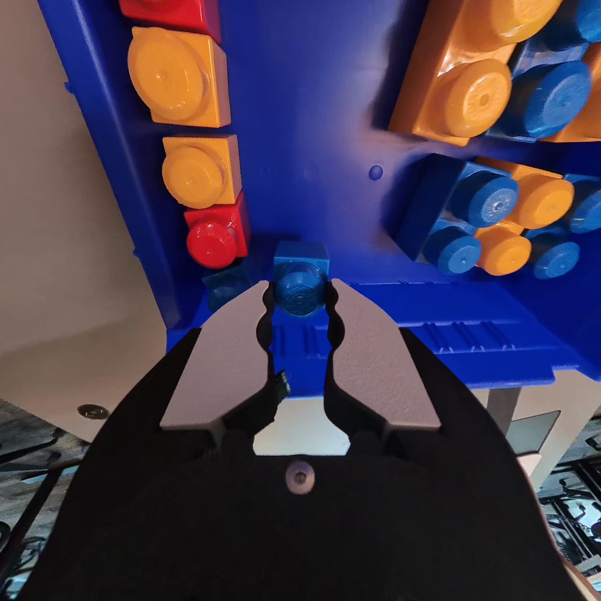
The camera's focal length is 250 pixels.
Please report the distance between the lens and pixel (562, 0).
Around 98 millimeters
I'm trying to figure out if pixel (171, 375) or pixel (67, 125) is closer to the camera. Which?
Pixel (171, 375)
So how far away from us is pixel (546, 483) in this picture?
Around 2915 millimeters
What distance separates pixel (67, 125) from pixel (562, 0)?
Around 244 millimeters
Is pixel (452, 310) less than 400 millimeters from the camera?
Yep
What's the camera depth reading for pixel (462, 262)?
Around 152 millimeters
Is pixel (571, 269) less than 100 millimeters away from where the picture was taken?
Nope
